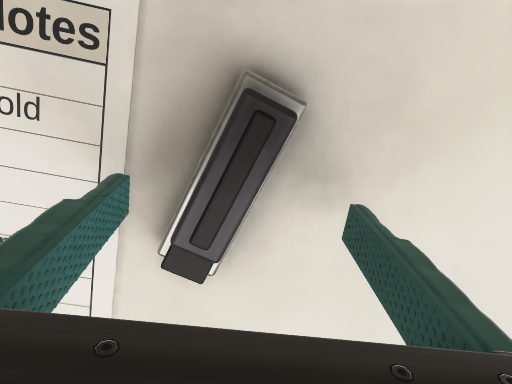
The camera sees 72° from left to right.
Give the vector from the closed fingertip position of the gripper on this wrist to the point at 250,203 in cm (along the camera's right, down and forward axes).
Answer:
(0.6, -0.3, -0.2)

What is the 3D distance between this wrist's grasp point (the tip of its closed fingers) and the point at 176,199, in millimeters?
53

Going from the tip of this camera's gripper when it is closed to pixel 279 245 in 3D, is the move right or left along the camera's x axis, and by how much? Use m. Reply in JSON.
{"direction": "right", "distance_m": 0.026}

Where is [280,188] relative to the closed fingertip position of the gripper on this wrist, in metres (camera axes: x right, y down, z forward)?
(0.026, -0.012, 0.029)

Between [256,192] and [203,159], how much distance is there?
0.124ft

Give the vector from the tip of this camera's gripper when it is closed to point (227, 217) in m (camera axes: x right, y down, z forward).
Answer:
(-0.008, 0.005, -0.001)

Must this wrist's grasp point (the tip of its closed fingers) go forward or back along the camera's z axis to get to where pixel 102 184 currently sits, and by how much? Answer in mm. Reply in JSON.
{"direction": "back", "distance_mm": 31}

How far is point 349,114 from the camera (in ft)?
0.73

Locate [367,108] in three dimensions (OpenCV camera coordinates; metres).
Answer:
(0.070, -0.053, 0.221)

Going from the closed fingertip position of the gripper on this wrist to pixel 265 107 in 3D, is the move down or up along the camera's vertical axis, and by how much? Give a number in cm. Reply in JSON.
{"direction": "up", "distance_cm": 5.5}

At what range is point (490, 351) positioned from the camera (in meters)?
0.10

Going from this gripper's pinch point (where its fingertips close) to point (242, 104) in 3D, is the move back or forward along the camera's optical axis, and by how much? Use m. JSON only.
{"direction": "back", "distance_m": 0.022}

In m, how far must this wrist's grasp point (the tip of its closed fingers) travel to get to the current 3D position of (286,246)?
0.06

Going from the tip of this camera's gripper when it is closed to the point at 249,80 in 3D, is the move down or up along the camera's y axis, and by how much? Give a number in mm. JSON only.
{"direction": "up", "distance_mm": 72}

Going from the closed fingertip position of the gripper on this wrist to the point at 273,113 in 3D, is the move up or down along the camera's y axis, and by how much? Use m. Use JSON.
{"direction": "up", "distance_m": 0.052}

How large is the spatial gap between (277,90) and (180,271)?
12.7 centimetres

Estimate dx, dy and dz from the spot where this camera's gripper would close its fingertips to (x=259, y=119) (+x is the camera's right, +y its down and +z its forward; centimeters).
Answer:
(1.1, -4.8, -2.1)

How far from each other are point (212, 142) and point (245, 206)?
0.139ft

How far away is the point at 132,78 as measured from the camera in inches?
8.19

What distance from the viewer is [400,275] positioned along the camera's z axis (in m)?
0.14
